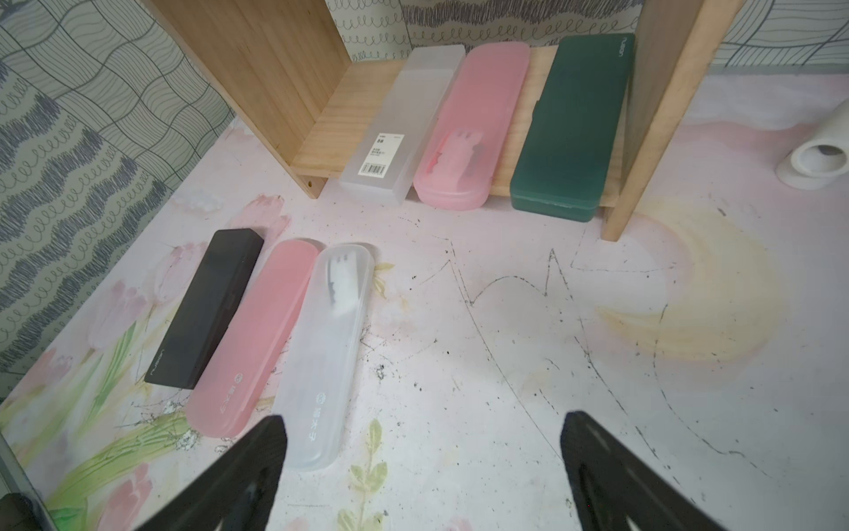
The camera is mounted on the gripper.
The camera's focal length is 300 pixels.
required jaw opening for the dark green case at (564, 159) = 0.07 m.
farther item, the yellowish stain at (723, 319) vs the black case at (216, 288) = The black case.
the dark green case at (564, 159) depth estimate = 0.25 m.
